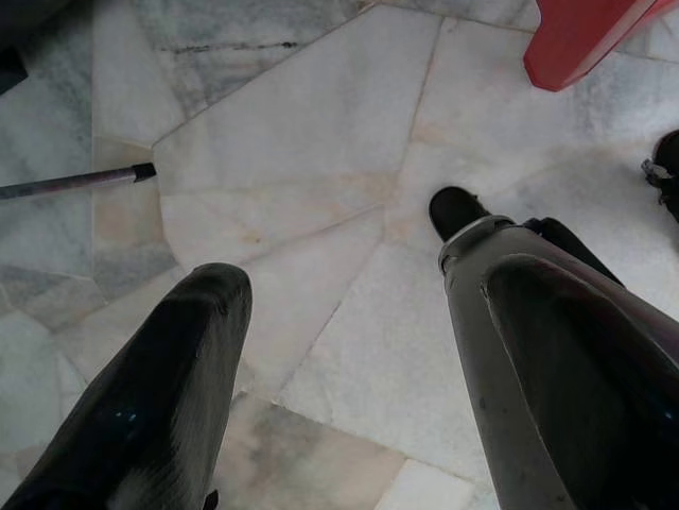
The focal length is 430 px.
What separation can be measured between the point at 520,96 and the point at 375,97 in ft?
0.63

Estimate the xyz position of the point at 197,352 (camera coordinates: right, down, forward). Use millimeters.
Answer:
(-22, 15, 65)

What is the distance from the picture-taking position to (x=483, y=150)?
0.58 metres

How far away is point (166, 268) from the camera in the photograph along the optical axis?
0.70 m

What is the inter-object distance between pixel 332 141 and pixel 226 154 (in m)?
0.16

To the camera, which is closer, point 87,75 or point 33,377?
point 87,75

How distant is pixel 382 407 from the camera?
66.1cm

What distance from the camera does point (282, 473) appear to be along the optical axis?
0.71 metres

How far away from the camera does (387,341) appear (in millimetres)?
644

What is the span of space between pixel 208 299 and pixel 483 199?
56.4 cm

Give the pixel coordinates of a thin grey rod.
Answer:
(74, 183)

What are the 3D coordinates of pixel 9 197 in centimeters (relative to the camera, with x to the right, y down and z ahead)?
(-42.2, -7.4, 54.0)

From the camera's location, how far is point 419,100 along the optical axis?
0.58 m

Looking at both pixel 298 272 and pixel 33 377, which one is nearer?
pixel 298 272

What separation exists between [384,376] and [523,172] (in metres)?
0.35

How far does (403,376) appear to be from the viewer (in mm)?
646

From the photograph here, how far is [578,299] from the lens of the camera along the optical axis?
0.246 feet

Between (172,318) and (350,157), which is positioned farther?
(350,157)
